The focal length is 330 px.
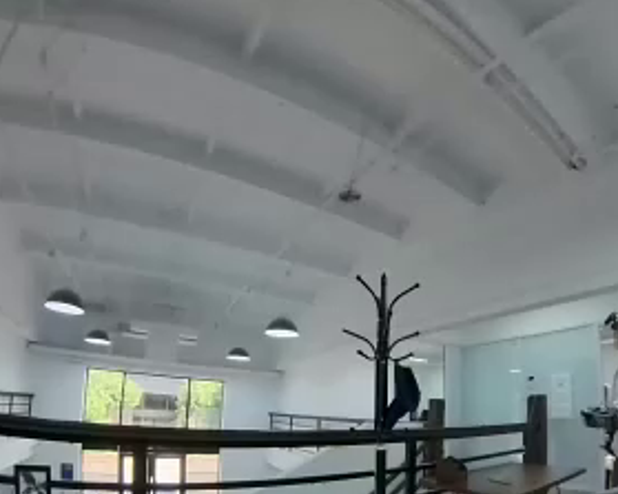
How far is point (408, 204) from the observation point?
424.3 centimetres

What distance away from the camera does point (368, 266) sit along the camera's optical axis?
533.5cm

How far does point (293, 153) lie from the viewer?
3.829m

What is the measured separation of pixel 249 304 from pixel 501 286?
5.070 m

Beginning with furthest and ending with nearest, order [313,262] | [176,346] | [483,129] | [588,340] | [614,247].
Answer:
[176,346] > [313,262] > [588,340] > [483,129] > [614,247]

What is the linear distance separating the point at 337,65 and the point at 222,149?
168.2cm

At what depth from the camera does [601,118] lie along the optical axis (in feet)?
7.236

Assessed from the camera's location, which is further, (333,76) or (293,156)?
(293,156)

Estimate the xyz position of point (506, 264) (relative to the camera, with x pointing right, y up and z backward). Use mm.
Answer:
(2027, -96, -3106)

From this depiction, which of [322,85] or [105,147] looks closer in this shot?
[322,85]

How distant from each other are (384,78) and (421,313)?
2711 mm

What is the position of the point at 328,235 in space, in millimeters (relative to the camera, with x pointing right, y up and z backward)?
(292, 170, -5102)

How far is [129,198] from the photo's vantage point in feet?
15.396

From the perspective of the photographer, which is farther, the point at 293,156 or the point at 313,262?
the point at 313,262

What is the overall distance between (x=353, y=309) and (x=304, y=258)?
1150 millimetres

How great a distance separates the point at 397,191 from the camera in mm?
4016

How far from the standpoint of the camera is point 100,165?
4.108 metres

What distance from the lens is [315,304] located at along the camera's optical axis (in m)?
6.658

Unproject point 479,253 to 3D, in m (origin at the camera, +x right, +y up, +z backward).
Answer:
(1.896, -0.001, -3.475)

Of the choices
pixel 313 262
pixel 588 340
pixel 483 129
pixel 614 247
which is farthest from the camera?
pixel 313 262

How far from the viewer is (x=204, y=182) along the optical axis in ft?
14.287

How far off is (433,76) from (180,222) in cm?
385.9

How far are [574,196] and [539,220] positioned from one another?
0.429 metres
